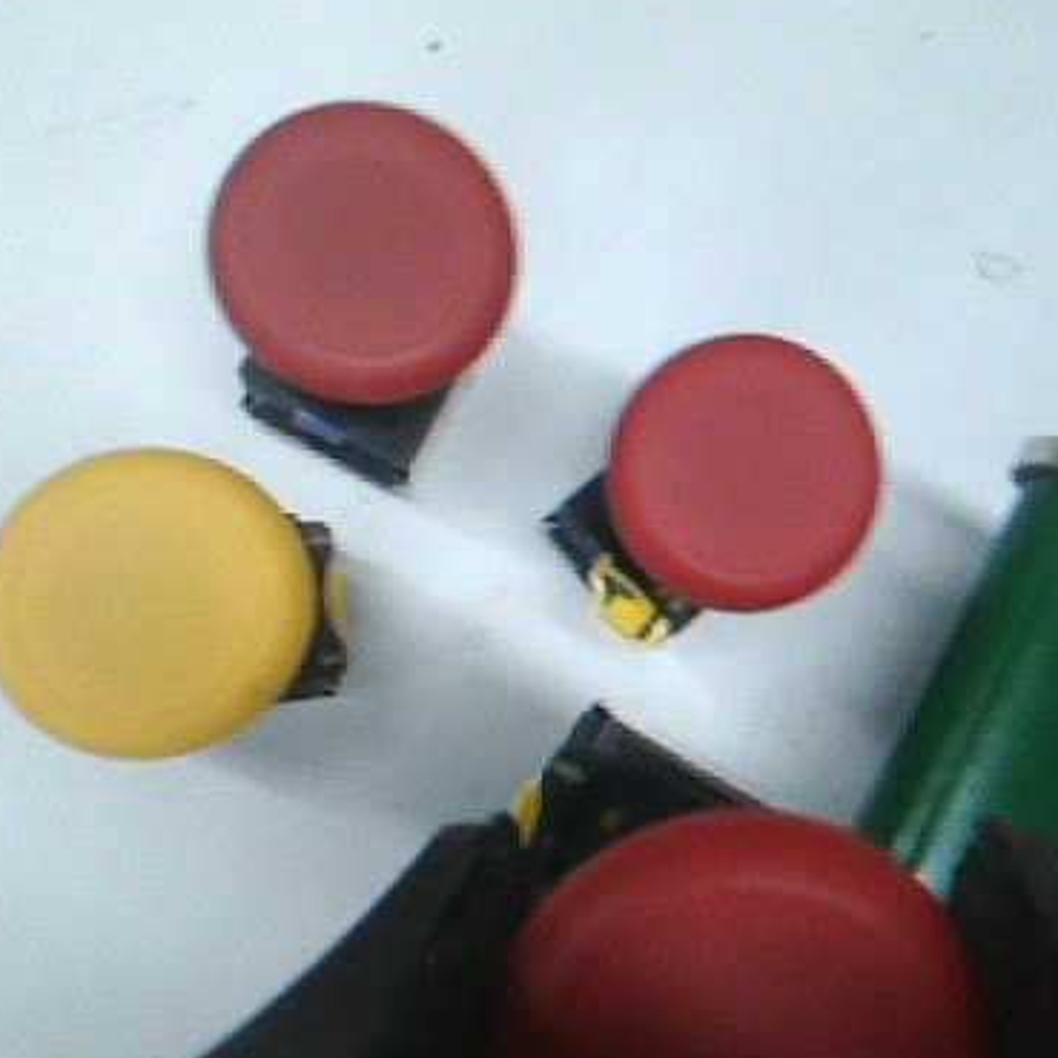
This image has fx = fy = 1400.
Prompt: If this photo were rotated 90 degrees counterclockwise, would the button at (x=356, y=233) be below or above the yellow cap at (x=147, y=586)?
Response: Above.

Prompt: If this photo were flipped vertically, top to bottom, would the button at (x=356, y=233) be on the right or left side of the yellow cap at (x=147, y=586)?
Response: Right.

